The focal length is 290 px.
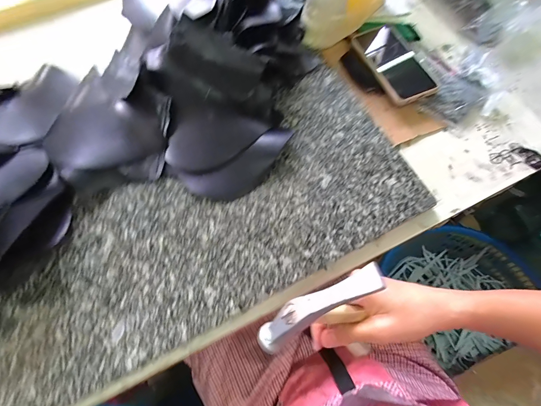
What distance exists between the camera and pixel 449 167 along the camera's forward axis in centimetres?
43.8

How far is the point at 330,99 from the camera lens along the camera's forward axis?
466 mm

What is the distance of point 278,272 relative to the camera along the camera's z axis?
1.209 ft

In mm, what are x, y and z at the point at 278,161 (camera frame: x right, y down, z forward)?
(12, -62, 427)

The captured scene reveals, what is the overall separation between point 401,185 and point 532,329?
211 millimetres

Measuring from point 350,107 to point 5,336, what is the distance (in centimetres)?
55.7

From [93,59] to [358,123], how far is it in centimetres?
47.0

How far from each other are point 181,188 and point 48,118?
0.233 metres

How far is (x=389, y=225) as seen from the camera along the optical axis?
390 millimetres

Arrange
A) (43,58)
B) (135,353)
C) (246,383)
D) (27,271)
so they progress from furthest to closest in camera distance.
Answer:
(43,58) → (246,383) → (27,271) → (135,353)

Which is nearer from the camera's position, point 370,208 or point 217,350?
point 370,208

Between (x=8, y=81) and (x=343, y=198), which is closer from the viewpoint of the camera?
(x=343, y=198)

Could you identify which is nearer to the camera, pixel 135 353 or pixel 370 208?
pixel 135 353

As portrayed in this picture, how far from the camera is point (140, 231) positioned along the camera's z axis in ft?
1.276

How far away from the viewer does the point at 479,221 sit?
120.2 cm

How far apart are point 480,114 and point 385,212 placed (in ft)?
0.841

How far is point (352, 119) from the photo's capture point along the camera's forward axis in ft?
1.481

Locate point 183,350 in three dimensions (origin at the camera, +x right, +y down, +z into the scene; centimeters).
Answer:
(-10.4, 17.7, 34.2)

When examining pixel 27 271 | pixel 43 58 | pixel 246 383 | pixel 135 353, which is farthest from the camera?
pixel 43 58

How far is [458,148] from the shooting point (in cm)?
44.9

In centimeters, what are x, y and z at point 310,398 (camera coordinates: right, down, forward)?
(5.8, 28.4, 41.3)

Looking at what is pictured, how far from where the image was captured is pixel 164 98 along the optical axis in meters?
0.405

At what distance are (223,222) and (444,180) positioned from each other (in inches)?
13.12
